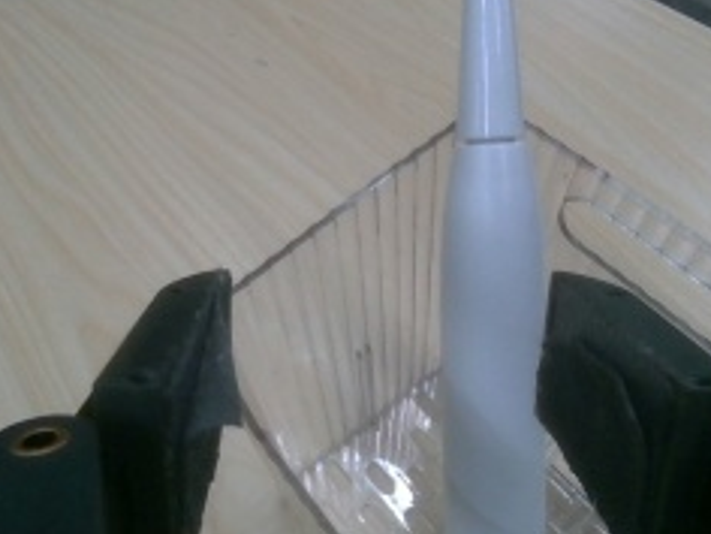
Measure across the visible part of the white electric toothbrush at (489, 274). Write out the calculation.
Actual size ≈ 2.3 cm
Edge pixels: (444, 274), (546, 274)
Size in the image = 546 − 444 = 102 px
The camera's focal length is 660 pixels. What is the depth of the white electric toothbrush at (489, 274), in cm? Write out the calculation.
Distance from the camera = focal length × actual size ÷ size in the image = 660 × 2.3 ÷ 102 = 14.9 cm
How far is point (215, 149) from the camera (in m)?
0.32
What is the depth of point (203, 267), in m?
0.28
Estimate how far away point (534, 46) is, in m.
0.35
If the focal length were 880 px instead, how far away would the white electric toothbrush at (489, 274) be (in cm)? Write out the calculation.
Distance from the camera = focal length × actual size ÷ size in the image = 880 × 2.3 ÷ 102 = 19.8 cm
